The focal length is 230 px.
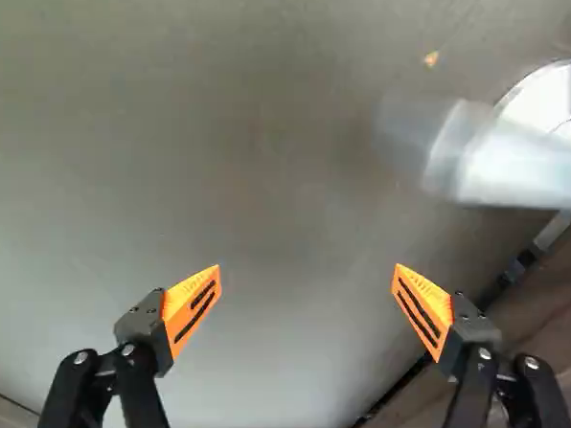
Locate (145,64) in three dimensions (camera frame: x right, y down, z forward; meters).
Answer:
(-0.083, -0.089, 0.143)

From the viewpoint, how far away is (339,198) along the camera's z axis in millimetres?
199

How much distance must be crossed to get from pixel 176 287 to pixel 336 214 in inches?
5.43

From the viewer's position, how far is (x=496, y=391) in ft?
0.31

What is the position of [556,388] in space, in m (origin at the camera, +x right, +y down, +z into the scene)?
(0.110, 0.071, 0.079)

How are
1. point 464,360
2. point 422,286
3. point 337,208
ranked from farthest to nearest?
point 337,208, point 422,286, point 464,360

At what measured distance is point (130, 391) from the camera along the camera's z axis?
92 millimetres

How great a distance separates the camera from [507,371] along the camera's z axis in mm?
93

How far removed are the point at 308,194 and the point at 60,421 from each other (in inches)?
7.10

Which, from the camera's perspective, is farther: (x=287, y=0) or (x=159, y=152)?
(x=159, y=152)

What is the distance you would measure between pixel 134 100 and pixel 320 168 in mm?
133

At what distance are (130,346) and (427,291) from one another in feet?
0.53

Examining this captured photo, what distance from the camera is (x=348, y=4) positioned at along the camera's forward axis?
12.0 cm

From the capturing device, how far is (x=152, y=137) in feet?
0.54

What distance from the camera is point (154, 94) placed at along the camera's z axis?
152 millimetres

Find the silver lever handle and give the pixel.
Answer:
[534,163]

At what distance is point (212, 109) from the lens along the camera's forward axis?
15.3 centimetres

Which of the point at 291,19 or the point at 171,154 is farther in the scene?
the point at 171,154
